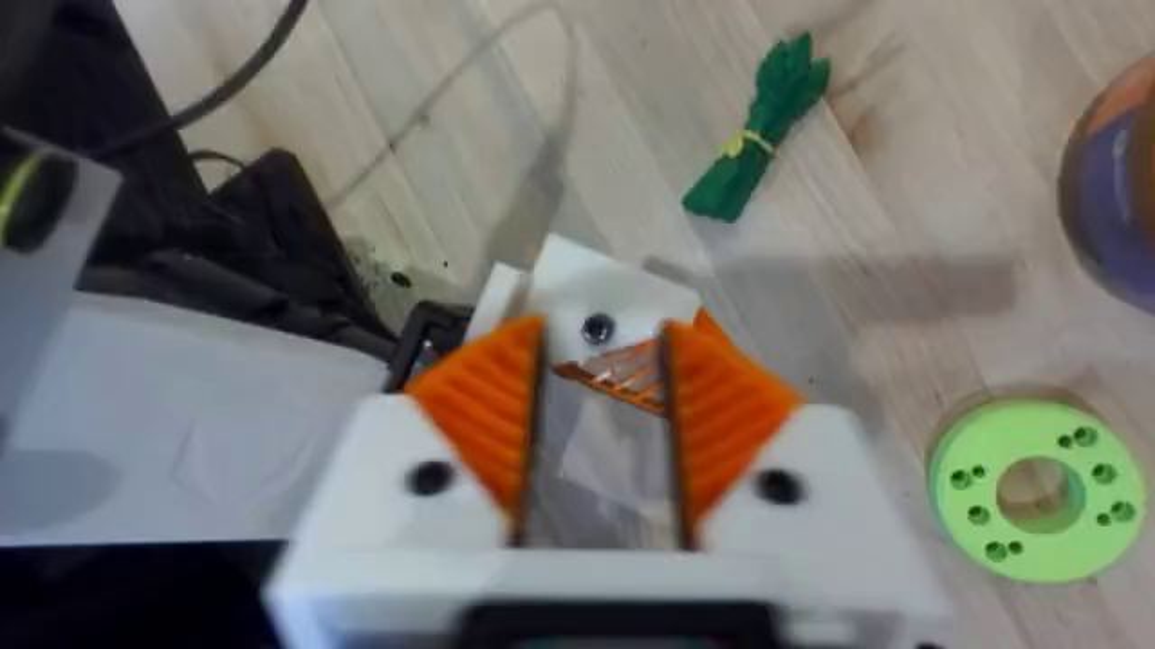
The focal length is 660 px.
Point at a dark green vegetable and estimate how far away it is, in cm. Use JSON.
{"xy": [755, 127], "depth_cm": 33.5}
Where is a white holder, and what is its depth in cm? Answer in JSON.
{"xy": [587, 289], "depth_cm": 20.8}
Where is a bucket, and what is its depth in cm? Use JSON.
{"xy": [1128, 181], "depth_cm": 24.9}
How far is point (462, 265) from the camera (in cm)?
40.0
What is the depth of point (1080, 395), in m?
0.324
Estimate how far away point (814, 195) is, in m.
0.349
